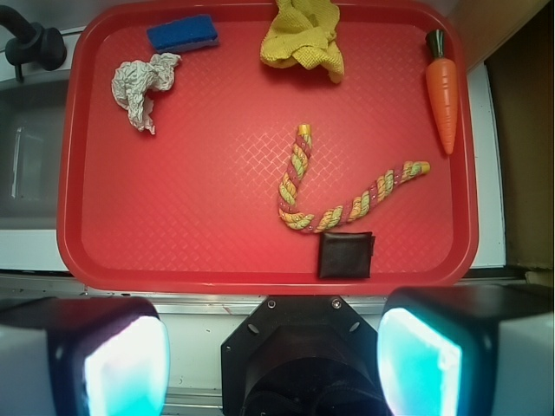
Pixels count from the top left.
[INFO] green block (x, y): Not in view
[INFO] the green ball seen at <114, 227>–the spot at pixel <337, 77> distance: No green ball visible
[INFO] depth of the spot at pixel <380, 44>: 30 centimeters
